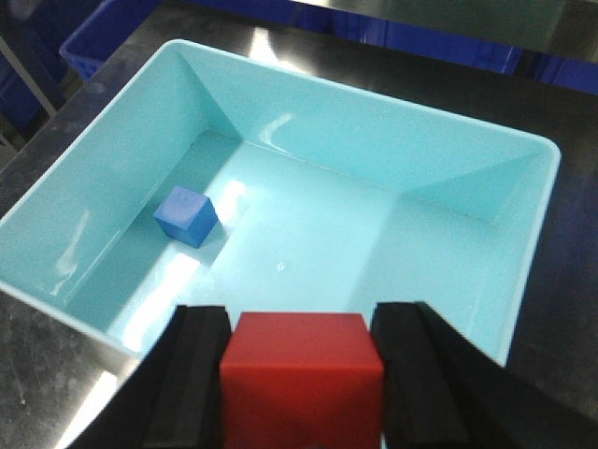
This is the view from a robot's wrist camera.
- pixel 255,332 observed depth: 10.9 centimetres
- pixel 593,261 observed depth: 37.5 centimetres
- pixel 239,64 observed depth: 38.3 centimetres
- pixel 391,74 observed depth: 51.1 centimetres
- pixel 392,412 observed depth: 8.8 centimetres
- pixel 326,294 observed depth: 36.7 centimetres
